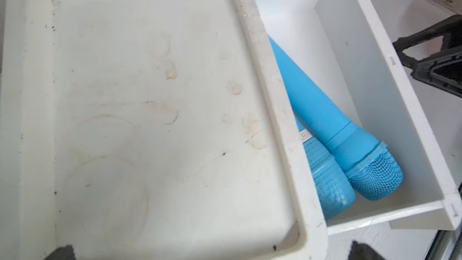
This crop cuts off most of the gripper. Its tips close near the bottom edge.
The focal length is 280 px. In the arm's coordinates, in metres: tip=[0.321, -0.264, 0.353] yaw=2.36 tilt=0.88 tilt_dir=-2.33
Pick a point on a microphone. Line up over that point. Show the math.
Microphone: at (369, 165)
Going straight down, the gripper lands at: (218, 246)
Offset right in the picture ≈ 0.132 m
Offset up in the picture ≈ 0.057 m
Picture right, in the arm's axes = (cos(yaw), sin(yaw)) = (cos(2.36), sin(2.36)) = (-0.710, 0.704)
Picture up, in the arm's axes = (-sin(yaw), cos(yaw)) = (-0.704, -0.710)
Move = offset right · picture right + offset up · picture up = 0.132 · (-0.710, 0.704) + 0.057 · (-0.704, -0.710) = (-0.134, 0.052) m
Target = tip + move = (0.321, -0.264) + (-0.134, 0.052) = (0.187, -0.212) m
Length of the move = √((-0.134)² + 0.052²) = 0.144 m
Lined up to begin with (within 0.02 m)? 0.144 ≥ 0.02, so no
